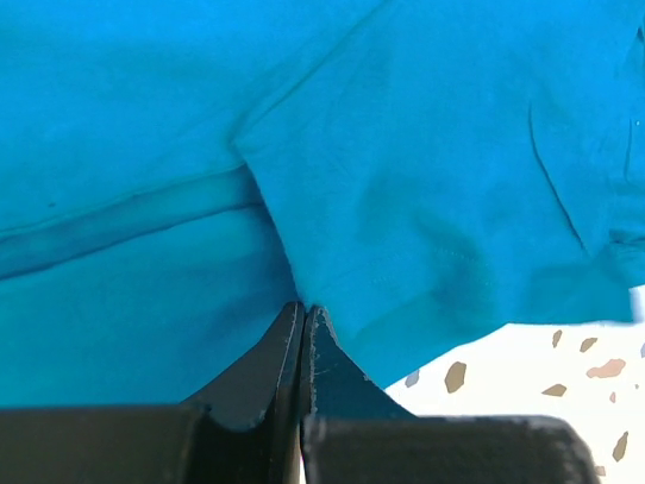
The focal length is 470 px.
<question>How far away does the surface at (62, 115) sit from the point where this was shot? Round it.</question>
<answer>5 in.</answer>
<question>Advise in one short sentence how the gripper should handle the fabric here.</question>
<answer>Pinch the fabric at a folded edge and lift it slowly so that it doesn't snag or bunch up.</answer>
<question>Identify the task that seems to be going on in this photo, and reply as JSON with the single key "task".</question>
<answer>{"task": "handling a piece of fabric with a gripper"}</answer>
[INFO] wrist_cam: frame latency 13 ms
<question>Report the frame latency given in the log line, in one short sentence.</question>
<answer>The frame latency is 13 ms.</answer>
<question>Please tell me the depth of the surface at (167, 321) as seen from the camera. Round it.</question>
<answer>6 in.</answer>
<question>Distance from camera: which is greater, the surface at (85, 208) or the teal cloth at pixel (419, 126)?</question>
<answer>The teal cloth at pixel (419, 126).</answer>
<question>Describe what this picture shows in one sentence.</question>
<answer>The tips of a dark gripper are at a fold in a rumpled bright blue cloth, which lies on a pale surface speckled with brown and grey patches.</answer>
